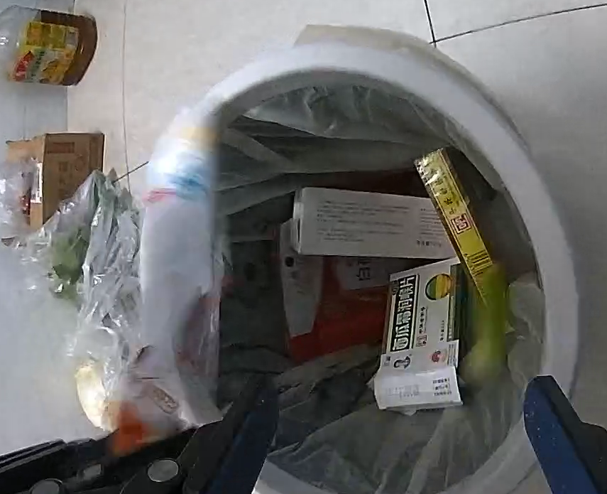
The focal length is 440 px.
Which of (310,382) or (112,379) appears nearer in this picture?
(310,382)

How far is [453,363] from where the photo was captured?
250 mm

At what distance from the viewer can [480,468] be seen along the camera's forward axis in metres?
0.161

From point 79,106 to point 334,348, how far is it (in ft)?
2.943

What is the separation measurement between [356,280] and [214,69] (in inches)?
16.40

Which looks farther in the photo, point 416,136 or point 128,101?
point 128,101

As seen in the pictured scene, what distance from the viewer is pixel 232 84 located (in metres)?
0.212

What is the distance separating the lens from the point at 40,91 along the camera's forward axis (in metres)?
0.893

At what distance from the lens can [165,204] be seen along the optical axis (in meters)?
0.221

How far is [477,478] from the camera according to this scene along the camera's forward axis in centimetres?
15.7

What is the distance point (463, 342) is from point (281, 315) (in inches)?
5.22

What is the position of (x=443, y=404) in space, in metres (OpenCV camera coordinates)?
(0.083, 0.097, 0.247)

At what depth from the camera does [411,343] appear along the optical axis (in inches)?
11.20

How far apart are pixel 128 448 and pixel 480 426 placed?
174mm

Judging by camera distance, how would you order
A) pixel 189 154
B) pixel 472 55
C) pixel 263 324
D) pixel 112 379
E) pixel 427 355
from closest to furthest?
pixel 189 154
pixel 427 355
pixel 263 324
pixel 472 55
pixel 112 379

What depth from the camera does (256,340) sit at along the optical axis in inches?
11.99

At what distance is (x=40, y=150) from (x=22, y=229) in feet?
0.539

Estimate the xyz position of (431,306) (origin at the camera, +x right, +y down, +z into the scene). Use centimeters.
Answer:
(8.6, 4.0, 28.4)

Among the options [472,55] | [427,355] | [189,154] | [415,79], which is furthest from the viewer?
[472,55]

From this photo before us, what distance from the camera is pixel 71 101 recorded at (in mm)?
933

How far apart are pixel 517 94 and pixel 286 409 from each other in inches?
12.95

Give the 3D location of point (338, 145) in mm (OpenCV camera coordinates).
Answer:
(20, -61, 261)

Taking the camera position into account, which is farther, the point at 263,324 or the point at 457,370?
the point at 263,324
